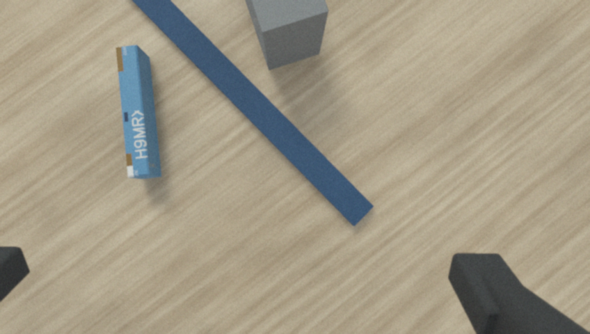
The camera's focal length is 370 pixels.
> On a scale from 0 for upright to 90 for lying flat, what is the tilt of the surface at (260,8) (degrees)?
approx. 90°
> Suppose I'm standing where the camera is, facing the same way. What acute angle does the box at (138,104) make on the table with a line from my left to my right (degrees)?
approx. 83°
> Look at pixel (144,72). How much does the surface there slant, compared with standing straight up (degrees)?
approx. 0°
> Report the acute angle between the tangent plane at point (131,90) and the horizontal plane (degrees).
approx. 0°
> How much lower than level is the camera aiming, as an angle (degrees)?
approx. 86°
